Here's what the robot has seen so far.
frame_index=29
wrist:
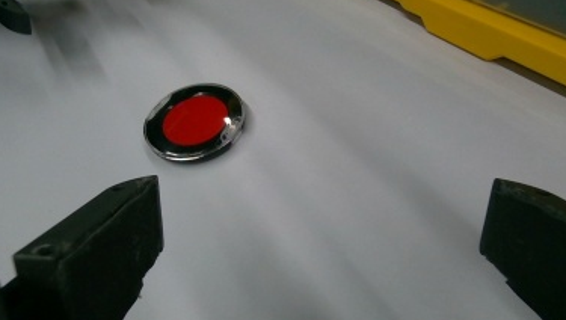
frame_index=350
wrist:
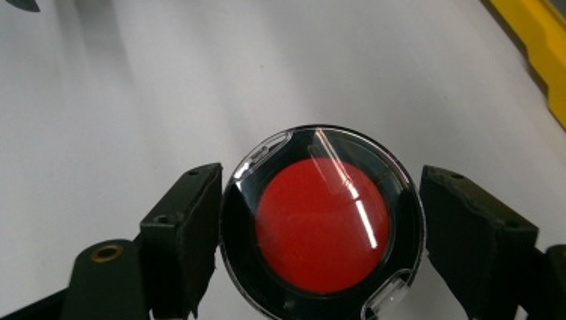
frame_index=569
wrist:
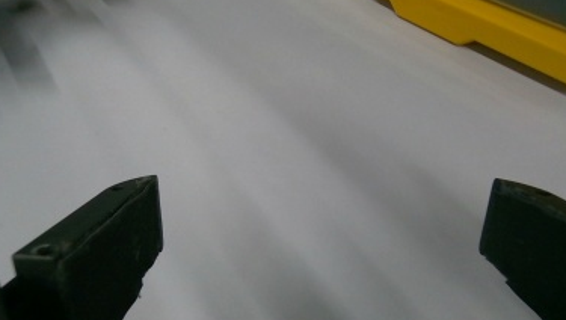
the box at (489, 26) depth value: 0.182 m.
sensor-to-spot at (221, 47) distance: 0.233 m.
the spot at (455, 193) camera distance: 0.150 m.
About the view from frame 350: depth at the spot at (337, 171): 0.086 m.
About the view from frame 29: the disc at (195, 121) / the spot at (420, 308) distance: 0.152 m.
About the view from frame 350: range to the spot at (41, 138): 0.185 m.
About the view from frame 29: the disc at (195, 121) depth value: 0.199 m.
